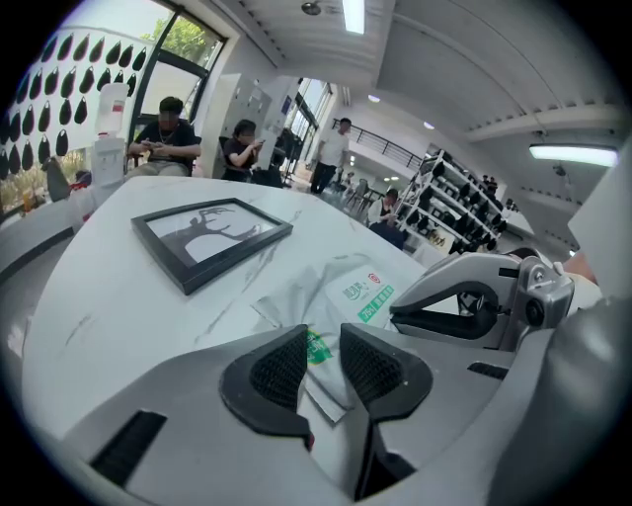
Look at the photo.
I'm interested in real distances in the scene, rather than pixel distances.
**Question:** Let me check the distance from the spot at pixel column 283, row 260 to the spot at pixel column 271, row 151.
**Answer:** 132.1 inches

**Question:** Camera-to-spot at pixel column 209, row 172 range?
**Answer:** 65.1 inches

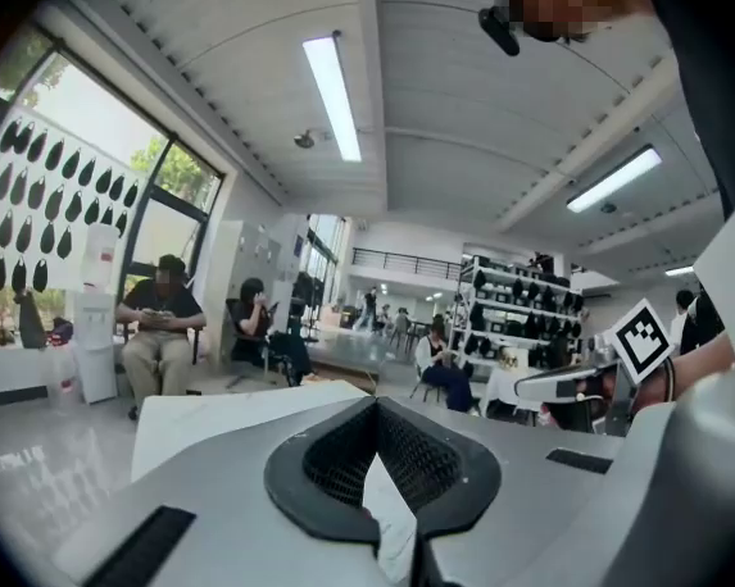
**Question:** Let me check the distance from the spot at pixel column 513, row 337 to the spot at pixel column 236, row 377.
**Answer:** 139.1 inches

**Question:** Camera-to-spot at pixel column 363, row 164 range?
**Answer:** 89.5 inches

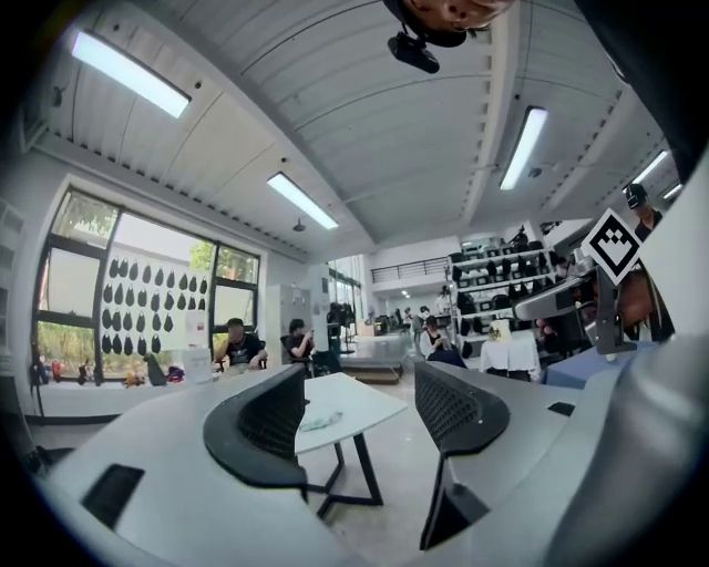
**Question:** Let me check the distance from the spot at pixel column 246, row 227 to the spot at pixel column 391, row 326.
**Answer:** 181.8 inches

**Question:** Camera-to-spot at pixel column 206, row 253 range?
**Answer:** 87.4 inches

